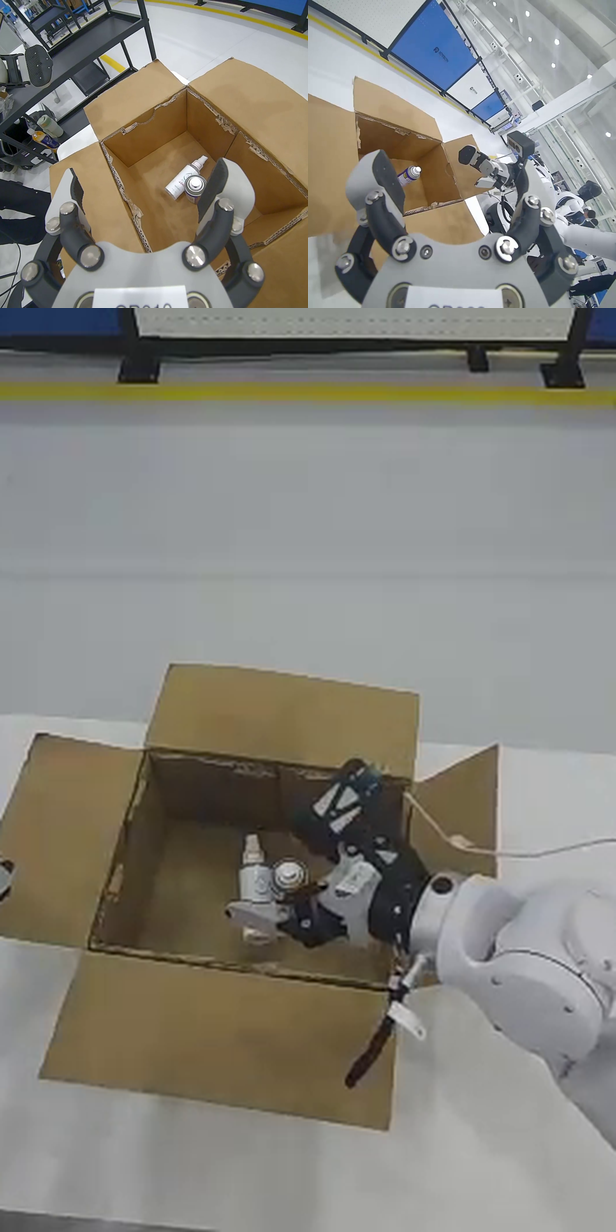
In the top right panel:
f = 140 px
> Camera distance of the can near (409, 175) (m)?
0.411 m
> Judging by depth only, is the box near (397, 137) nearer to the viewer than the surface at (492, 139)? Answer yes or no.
Yes
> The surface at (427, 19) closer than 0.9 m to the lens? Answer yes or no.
No
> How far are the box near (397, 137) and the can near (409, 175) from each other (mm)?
120 mm
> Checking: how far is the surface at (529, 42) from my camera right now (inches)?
216.7 in
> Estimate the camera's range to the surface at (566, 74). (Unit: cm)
501.9 cm
